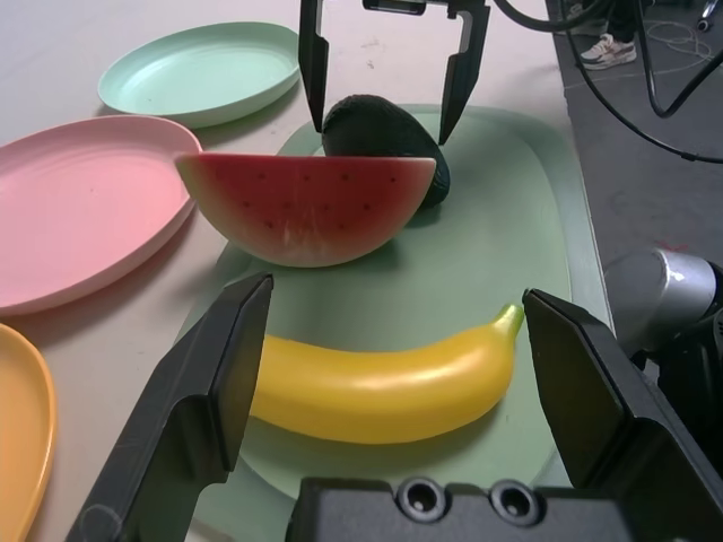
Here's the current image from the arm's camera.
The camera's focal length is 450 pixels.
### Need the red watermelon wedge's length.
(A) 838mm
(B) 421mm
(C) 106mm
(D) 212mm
C

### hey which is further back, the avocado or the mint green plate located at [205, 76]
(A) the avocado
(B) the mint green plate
B

